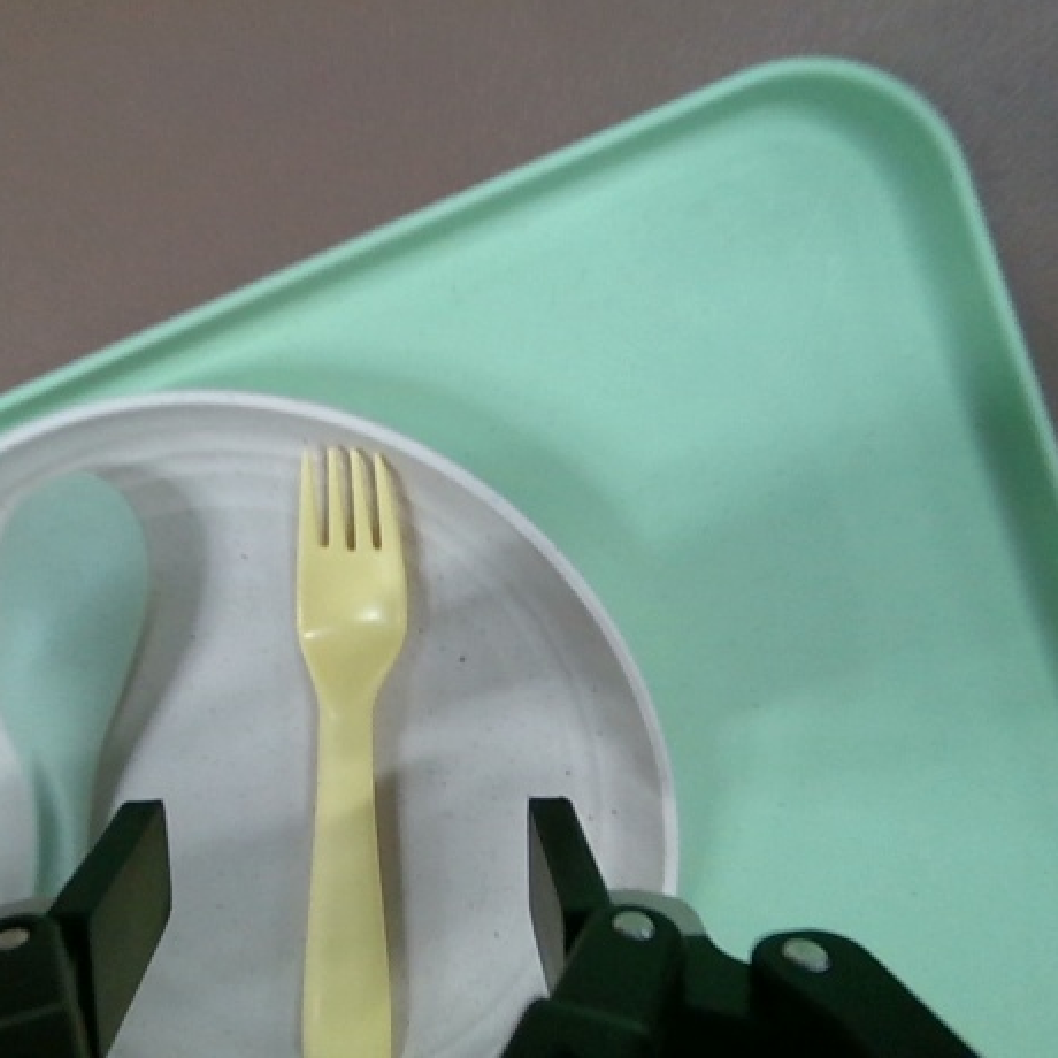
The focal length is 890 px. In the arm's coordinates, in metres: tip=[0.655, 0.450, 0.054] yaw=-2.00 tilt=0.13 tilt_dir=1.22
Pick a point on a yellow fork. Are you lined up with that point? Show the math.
Yellow fork: at (350, 693)
Where the gripper would land: (384, 736)
Gap right in the image ≈ -0.007 m
Gap up in the image ≈ 0.012 m
Image right, in the arm's axes = (cos(yaw), sin(yaw)) = (cos(-2.00), sin(-2.00)) = (-0.416, -0.909)
Image up, in the arm's axes = (-sin(yaw), cos(yaw)) = (0.909, -0.416)
Move = gap right · image right + gap up · image up = -0.007 · (-0.416, -0.909) + 0.012 · (0.909, -0.416) = (0.014, 0.001) m
Target = tip + move = (0.655, 0.450) + (0.014, 0.001) = (0.669, 0.451) m
Distance to move = √(0.014² + 0.001²) = 0.014 m
Lined up (within 0.02 m)? 0.014 < 0.02, so yes
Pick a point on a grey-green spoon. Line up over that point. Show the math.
Grey-green spoon: at (67, 622)
Where the gripper would land: (384, 736)
Gap right in the image ≈ -0.066 m
Gap up in the image ≈ 0.033 m
Image right, in the arm's axes = (cos(yaw), sin(yaw)) = (cos(-2.00), sin(-2.00)) = (-0.416, -0.909)
Image up, in the arm's axes = (-sin(yaw), cos(yaw)) = (0.909, -0.416)
Move = gap right · image right + gap up · image up = -0.066 · (-0.416, -0.909) + 0.033 · (0.909, -0.416) = (0.057, 0.046) m
Target = tip + move = (0.655, 0.450) + (0.057, 0.046) = (0.712, 0.496) m
Distance to move = √(0.057² + 0.046²) = 0.073 m
Lined up already (within 0.02 m)? 0.073 ≥ 0.02, so no
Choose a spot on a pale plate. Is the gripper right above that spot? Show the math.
Pale plate: at (550, 670)
Where the gripper would land: (384, 736)
Gap right in the image ≈ 0.038 m
Gap up in the image ≈ 0.017 m
Image right, in the arm's axes = (cos(yaw), sin(yaw)) = (cos(-2.00), sin(-2.00)) = (-0.416, -0.909)
Image up, in the arm's axes = (-sin(yaw), cos(yaw)) = (0.909, -0.416)
Move = gap right · image right + gap up · image up = 0.038 · (-0.416, -0.909) + 0.017 · (0.909, -0.416) = (0.000, -0.042) m
Target = tip + move = (0.655, 0.450) + (0.000, -0.042) = (0.655, 0.408) m
Distance to move = √(0.000² + (-0.042)²) = 0.042 m
Lined up (within 0.02 m)? 0.042 ≥ 0.02, so no
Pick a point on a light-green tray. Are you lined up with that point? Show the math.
Light-green tray: at (771, 389)
Where the gripper would land: (384, 736)
Gap right in the image ≈ 0.087 m
Gap up in the image ≈ 0.079 m
Image right, in the arm's axes = (cos(yaw), sin(yaw)) = (cos(-2.00), sin(-2.00)) = (-0.416, -0.909)
Image up, in the arm's axes = (-sin(yaw), cos(yaw)) = (0.909, -0.416)
Move = gap right · image right + gap up · image up = 0.087 · (-0.416, -0.909) + 0.079 · (0.909, -0.416) = (0.036, -0.112) m
Target = tip + move = (0.655, 0.450) + (0.036, -0.112) = (0.691, 0.338) m
Distance to move = √(0.036² + (-0.112)²) = 0.118 m
Lined up (within 0.02 m)? 0.118 ≥ 0.02, so no
